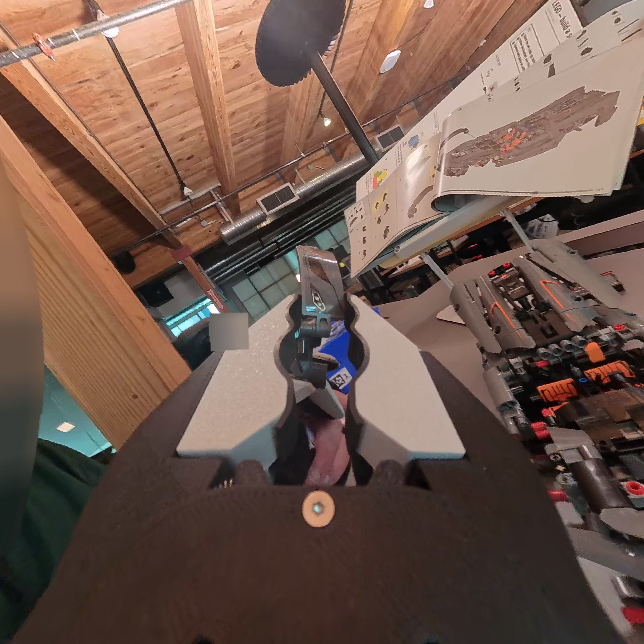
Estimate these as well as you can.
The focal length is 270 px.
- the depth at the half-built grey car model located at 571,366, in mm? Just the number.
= 214
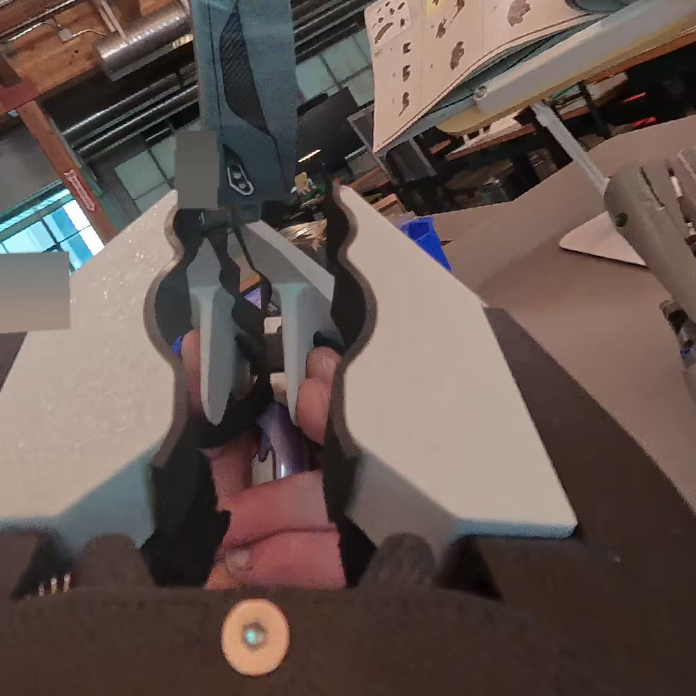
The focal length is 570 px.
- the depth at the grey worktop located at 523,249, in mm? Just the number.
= 657
